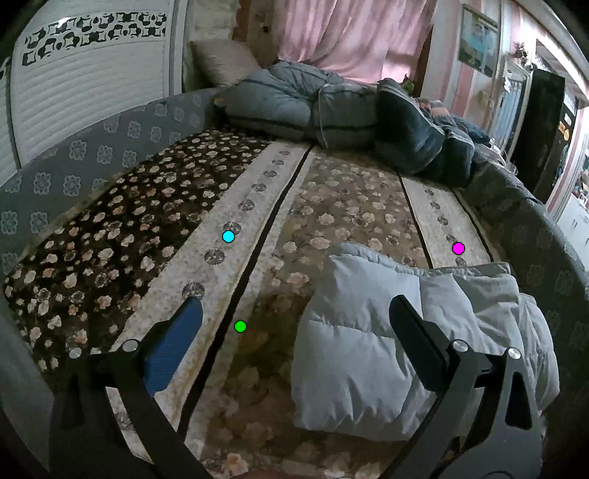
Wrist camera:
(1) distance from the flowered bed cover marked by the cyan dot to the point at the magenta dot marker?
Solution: 67.2 cm
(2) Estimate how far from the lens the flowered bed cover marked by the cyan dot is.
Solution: 53.4 cm
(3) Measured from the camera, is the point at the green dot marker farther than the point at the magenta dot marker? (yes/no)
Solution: no
